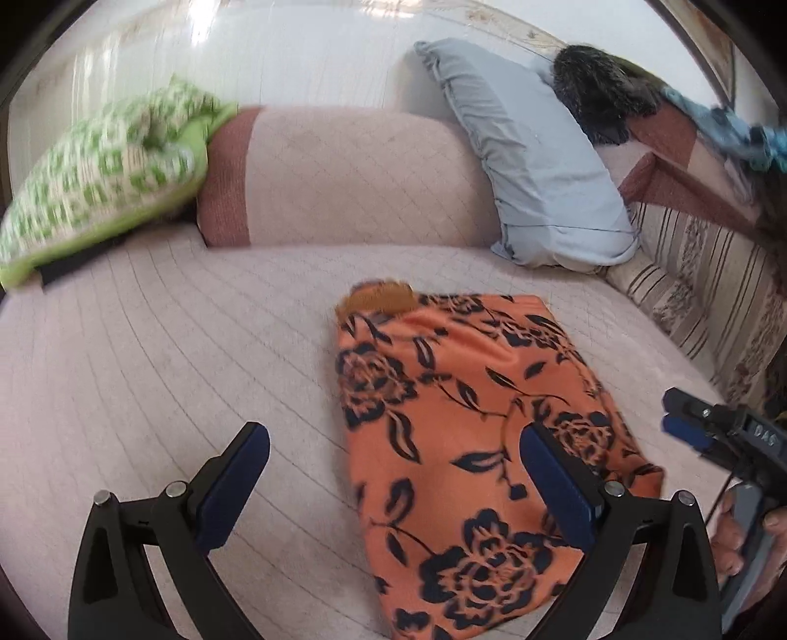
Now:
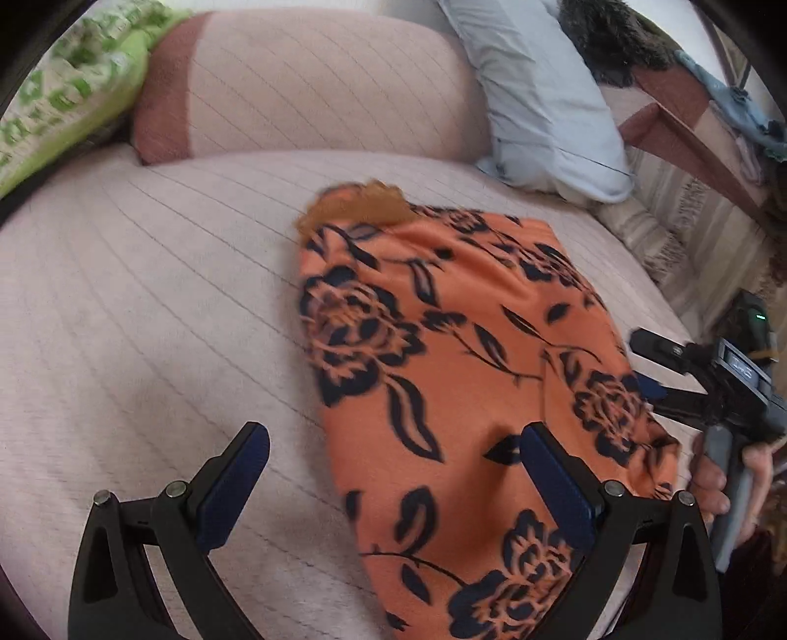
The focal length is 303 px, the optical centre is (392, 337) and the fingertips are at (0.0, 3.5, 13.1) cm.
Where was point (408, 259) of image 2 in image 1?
[413, 337]
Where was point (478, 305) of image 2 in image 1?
[465, 367]
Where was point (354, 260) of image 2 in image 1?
[374, 338]
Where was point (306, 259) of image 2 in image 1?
[341, 337]
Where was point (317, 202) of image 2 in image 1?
[350, 295]
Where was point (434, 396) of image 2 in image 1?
[419, 424]
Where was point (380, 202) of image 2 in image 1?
[394, 296]
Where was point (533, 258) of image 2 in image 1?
[516, 329]
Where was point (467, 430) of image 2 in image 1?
[440, 446]
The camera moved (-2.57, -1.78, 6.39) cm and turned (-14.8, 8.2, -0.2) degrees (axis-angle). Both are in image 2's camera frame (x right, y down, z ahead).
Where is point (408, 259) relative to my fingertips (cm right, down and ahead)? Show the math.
Match in image 1: (413, 337)
Lens distortion: small
Corrected for the turn = (413, 337) rotated by (14.8, -8.2, 0.2) degrees = (369, 257)
Disparity in x = 369 − 408 = -39 px
Pixels from centre = 369 − 392 = -23 px
Depth = (focal length × move right − pixels from centre × move ahead) ÷ disparity = (303 × (-2.57) − (-23) × 6.39) ÷ (-39) = (-778.71 − (-146.97)) ÷ (-39) = -631.74 ÷ (-39) = 16.2 cm
Right of the camera = (x − centre x) × depth ÷ focal length = (408 − 392) × 16.2 ÷ 303 = 0.9 cm
Down from the camera = (y − centre y) × depth ÷ focal length = (259 − 337) × 16.2 ÷ 303 = -4.2 cm
From the fingertips = (right, down, depth) − fingertips = (0.9, -4.2, 16.2) − (0.0, 3.5, 13.1) = (0.9, -7.7, 3.1) cm
Between the fingers? no
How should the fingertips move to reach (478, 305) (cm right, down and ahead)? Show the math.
Match in image 1: (465, 367)
Lens distortion: small
Corrected for the turn = (465, 367) rotated by (14.8, -8.2, 0.2) degrees = (421, 288)
Disparity in x = 421 − 478 = -57 px
Pixels from centre = 421 − 392 = 29 px
Depth = (focal length × move right − pixels from centre × move ahead) ÷ disparity = (303 × (-2.57) − 29 × 6.39) ÷ (-57) = (-778.71 − 185.31) ÷ (-57) = -964.02 ÷ (-57) = 16.9 cm
Right of the camera = (x − centre x) × depth ÷ focal length = (478 − 392) × 16.9 ÷ 303 = 4.8 cm
Down from the camera = (y − centre y) × depth ÷ focal length = (305 − 337) × 16.9 ÷ 303 = -1.8 cm
From the fingertips = (right, down, depth) − fingertips = (4.8, -1.8, 16.9) − (0.0, 3.5, 13.1) = (4.8, -5.3, 3.8) cm
Between the fingers? no
